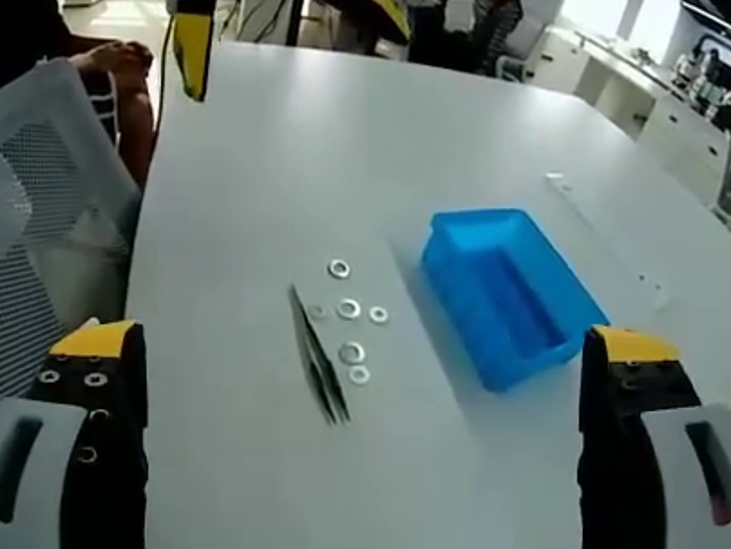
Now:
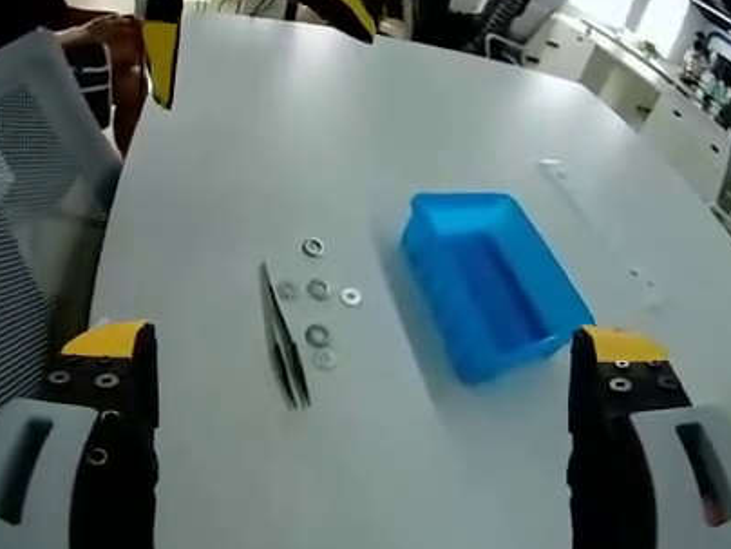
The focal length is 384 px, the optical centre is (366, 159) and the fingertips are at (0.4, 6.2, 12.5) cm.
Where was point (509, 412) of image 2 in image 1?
[530, 418]
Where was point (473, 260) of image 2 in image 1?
[492, 274]
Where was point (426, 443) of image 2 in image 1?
[458, 450]
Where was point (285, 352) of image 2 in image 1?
[321, 370]
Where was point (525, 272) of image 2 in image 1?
[541, 283]
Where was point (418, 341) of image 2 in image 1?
[445, 354]
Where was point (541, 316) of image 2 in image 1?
[558, 323]
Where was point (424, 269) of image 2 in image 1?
[443, 285]
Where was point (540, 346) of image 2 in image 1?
[558, 353]
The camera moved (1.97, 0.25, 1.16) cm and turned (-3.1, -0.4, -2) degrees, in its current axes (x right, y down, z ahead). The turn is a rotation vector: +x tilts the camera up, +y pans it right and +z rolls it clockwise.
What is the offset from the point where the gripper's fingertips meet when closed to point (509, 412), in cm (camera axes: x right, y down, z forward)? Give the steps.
In image 1: (530, 418)
Lens distortion: too large to triangulate
Depth by eye ≈ 23.4 cm
Right of the camera ≈ 11.0 cm
Down from the camera ≈ 19.5 cm
Offset = (right, down, depth) - fingertips = (11.0, 19.5, 23.4) - (0.4, 6.2, 12.5) = (10.6, 13.3, 10.9) cm
Would closing now pinch that exact spot? no
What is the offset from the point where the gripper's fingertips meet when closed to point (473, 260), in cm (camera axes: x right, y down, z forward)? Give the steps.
In image 1: (492, 274)
Lens distortion: too large to triangulate
Depth by eye ≈ 35.9 cm
Right of the camera ≈ 10.5 cm
Down from the camera ≈ 9.9 cm
Offset = (right, down, depth) - fingertips = (10.5, 9.9, 35.9) - (0.4, 6.2, 12.5) = (10.1, 3.7, 23.4) cm
Would closing now pinch that exact spot? no
